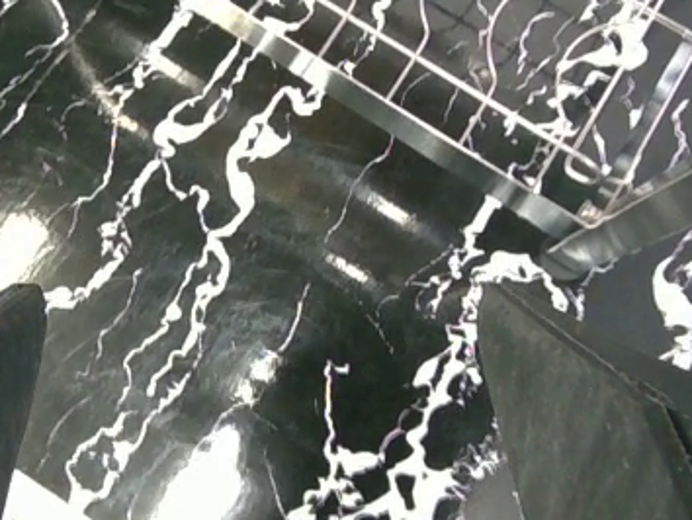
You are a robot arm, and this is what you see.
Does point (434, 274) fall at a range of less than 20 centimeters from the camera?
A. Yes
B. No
B

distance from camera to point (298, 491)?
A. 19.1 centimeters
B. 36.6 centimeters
B

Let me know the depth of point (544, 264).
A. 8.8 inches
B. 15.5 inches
B

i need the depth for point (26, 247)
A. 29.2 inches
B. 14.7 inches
B

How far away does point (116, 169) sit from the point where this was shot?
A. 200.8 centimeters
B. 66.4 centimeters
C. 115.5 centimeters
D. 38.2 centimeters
D

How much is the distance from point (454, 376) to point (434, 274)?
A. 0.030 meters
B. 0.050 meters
B

